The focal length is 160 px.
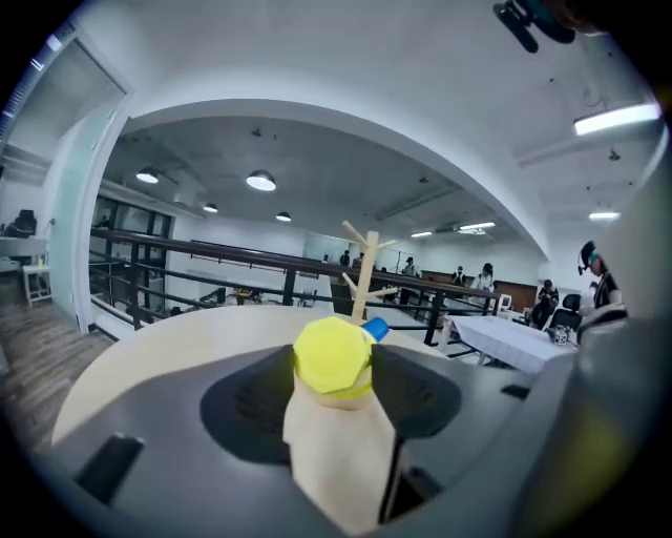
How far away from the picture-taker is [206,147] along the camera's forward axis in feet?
8.277

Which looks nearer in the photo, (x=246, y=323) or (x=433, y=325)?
(x=246, y=323)

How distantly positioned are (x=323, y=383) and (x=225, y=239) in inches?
252.35

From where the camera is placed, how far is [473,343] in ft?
2.425

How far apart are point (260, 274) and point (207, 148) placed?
4203mm

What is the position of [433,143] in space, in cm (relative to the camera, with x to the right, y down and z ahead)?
(88.7, -112.8, 106.2)

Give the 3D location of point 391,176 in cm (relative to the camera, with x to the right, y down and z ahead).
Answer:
(137.8, -225.7, 340.4)

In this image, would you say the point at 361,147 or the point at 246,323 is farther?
the point at 361,147

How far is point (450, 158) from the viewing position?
3.656 ft

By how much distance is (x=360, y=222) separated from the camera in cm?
609.3

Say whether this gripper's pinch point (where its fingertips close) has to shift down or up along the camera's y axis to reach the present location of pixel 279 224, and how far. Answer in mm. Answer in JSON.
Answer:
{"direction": "up", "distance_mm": 1670}

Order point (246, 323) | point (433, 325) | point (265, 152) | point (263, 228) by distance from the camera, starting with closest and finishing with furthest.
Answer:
point (246, 323) < point (433, 325) < point (265, 152) < point (263, 228)

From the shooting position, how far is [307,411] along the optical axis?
223 mm

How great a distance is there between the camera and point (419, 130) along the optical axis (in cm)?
102.5

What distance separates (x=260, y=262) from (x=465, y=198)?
5047 millimetres

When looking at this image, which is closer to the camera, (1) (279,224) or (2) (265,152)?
(2) (265,152)

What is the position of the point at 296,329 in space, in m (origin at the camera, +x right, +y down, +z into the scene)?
(-0.138, 0.222, 0.549)

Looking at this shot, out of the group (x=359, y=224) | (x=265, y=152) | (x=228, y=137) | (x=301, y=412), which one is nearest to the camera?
(x=301, y=412)

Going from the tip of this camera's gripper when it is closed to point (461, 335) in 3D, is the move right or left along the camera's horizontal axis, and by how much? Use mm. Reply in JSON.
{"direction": "right", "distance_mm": 826}

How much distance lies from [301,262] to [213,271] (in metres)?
5.795

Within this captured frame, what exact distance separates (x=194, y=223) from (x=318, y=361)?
277.34 inches

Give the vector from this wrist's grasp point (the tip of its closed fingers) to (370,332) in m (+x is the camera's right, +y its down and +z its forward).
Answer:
(0.068, 0.083, 0.209)

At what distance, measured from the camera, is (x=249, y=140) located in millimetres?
2514

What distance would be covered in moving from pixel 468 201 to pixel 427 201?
1182mm

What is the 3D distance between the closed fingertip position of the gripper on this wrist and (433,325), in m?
1.509

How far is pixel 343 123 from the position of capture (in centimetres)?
99.5

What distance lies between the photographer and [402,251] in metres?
6.557
